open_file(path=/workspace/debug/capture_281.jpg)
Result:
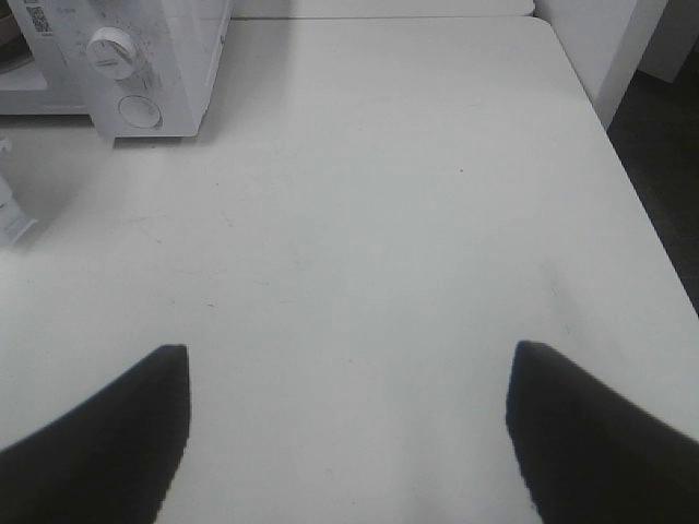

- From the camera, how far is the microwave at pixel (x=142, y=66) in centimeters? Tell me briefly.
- It's about 45.5 cm away.
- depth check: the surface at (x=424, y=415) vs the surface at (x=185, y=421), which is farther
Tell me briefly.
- The surface at (x=424, y=415) is more distant.
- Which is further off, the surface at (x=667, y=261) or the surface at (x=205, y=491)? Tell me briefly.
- I think the surface at (x=667, y=261).
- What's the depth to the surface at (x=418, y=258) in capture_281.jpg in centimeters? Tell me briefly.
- 44.0 cm.
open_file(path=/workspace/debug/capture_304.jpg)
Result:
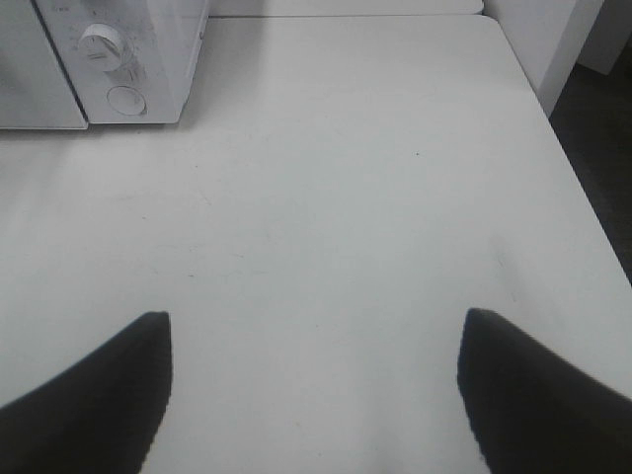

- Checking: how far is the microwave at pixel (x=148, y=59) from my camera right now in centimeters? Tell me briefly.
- It's 45.7 cm away.
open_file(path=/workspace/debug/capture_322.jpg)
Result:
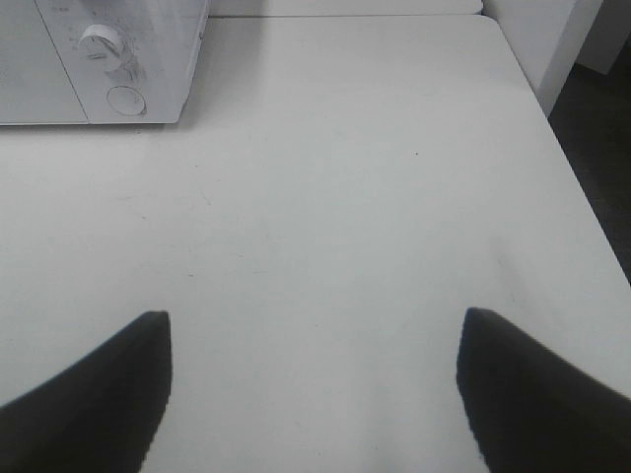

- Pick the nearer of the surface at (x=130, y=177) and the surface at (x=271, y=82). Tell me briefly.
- the surface at (x=130, y=177)
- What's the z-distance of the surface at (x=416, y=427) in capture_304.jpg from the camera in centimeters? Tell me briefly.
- Roughly 33.5 cm.
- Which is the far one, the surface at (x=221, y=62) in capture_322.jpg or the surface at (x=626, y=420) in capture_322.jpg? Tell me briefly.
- The surface at (x=221, y=62) in capture_322.jpg is further.
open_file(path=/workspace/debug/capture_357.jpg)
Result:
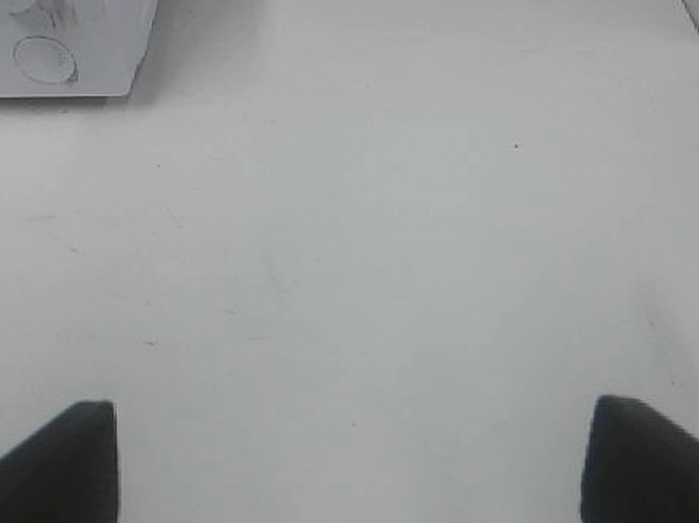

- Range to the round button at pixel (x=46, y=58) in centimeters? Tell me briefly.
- Close to 48.9 cm.
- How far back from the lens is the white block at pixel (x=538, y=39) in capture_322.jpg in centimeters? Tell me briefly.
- It's about 56.9 cm away.
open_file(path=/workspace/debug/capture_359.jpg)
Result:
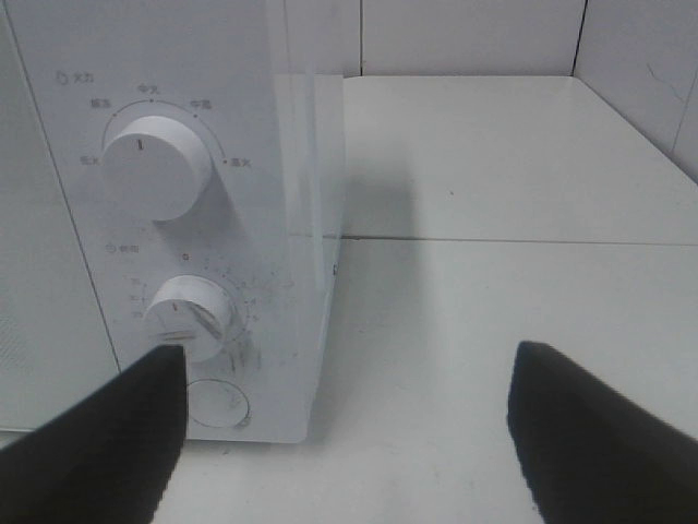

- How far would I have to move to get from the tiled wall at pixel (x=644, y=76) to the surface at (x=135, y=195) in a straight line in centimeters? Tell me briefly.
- Just about 74.1 cm.
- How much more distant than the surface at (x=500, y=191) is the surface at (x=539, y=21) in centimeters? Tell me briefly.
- About 34.2 cm.
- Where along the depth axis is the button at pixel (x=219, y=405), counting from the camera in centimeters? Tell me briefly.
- It's 28.7 cm away.
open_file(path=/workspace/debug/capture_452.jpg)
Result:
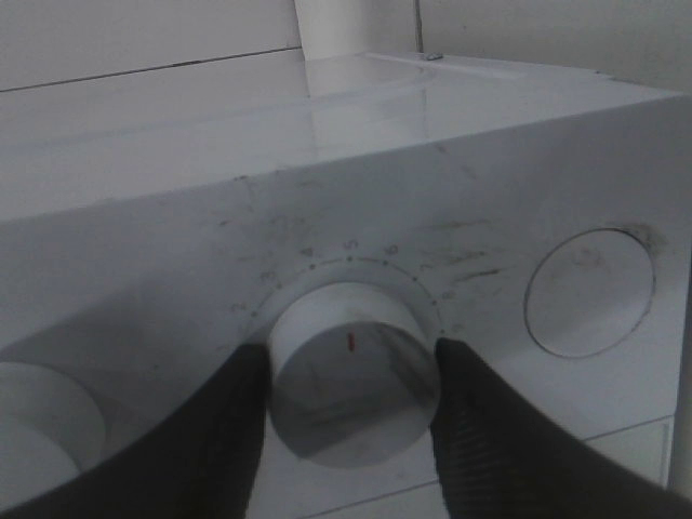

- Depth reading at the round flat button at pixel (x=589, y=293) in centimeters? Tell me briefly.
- About 13.5 cm.
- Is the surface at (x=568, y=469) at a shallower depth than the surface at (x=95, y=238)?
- Yes.
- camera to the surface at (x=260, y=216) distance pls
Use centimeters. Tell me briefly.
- That's 11.4 cm.
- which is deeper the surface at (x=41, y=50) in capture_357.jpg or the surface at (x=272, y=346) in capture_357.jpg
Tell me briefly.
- The surface at (x=41, y=50) in capture_357.jpg is deeper.
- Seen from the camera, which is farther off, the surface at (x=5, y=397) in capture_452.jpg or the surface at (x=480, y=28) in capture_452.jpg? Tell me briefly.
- The surface at (x=480, y=28) in capture_452.jpg is the more distant one.
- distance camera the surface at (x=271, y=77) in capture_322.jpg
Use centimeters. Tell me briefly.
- The camera is 59.3 cm from the surface at (x=271, y=77) in capture_322.jpg.
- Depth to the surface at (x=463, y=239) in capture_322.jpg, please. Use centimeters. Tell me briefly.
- It's about 43.5 cm away.
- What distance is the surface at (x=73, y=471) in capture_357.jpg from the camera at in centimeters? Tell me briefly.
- Roughly 10.0 cm.
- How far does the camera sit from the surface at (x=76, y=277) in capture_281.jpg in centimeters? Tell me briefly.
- About 43.1 cm.
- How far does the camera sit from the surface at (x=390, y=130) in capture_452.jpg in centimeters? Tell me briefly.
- Its depth is about 13.2 cm.
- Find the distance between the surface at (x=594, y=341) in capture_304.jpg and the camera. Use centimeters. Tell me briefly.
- 37.5 cm, roughly.
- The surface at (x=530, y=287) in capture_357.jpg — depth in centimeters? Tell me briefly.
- That's 43.4 cm.
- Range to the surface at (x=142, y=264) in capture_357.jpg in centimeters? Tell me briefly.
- Its depth is about 44.7 cm.
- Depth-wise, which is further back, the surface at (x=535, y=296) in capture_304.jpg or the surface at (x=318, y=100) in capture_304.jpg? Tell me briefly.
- Probably the surface at (x=318, y=100) in capture_304.jpg.
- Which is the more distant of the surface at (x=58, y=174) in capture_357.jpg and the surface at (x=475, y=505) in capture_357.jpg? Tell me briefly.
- It's the surface at (x=58, y=174) in capture_357.jpg.
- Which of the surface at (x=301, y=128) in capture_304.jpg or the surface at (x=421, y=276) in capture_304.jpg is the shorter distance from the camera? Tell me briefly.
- It looks like the surface at (x=421, y=276) in capture_304.jpg is nearer.
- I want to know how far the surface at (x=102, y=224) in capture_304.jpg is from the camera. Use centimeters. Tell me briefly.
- Close to 44.8 cm.
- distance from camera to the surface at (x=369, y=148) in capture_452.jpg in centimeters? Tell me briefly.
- It's about 11.8 cm away.
